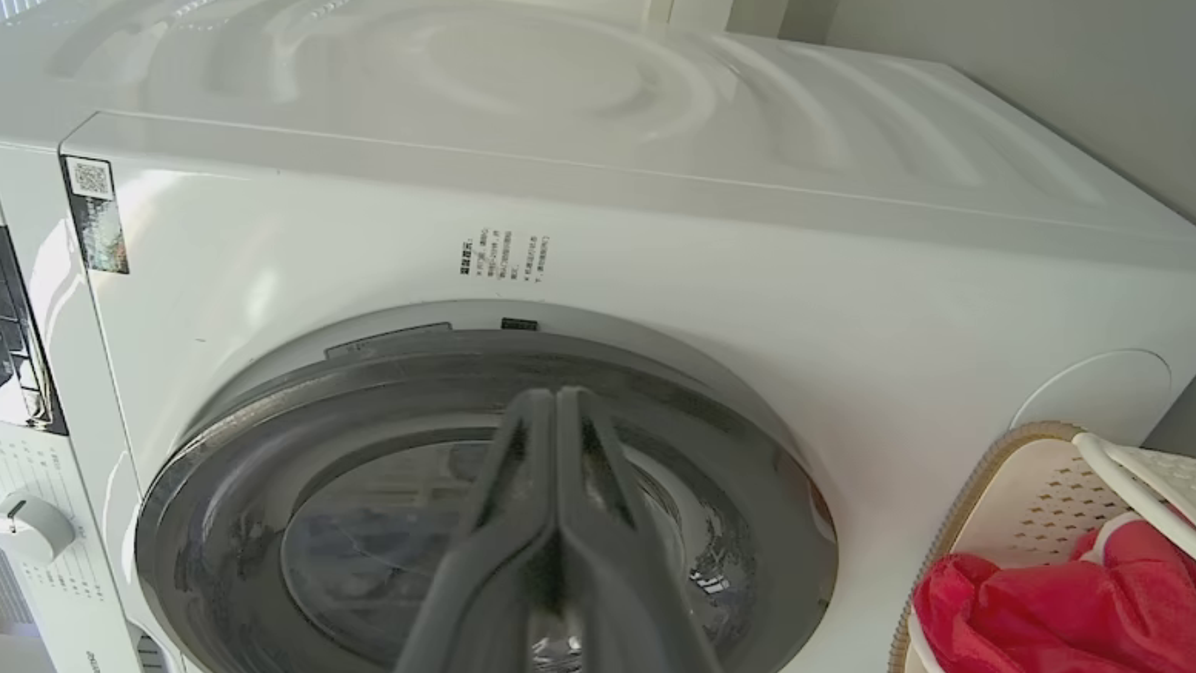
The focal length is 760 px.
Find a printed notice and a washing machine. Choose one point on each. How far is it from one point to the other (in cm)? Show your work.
Printed notice: at (502, 254), depth ≈ 42.0 cm
Washing machine: at (290, 211), depth ≈ 41.1 cm
Offset in the image plane ≈ 11.7 cm
Depth offset = 42.0 - 41.1 = 0.9 cm
Straight-line distance = √(offset in the image plane² + depth offset²) = √(11.7² + 0.9²) = 11.7 cm
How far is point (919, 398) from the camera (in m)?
0.469
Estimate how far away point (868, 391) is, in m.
0.467
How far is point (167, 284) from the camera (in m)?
0.440
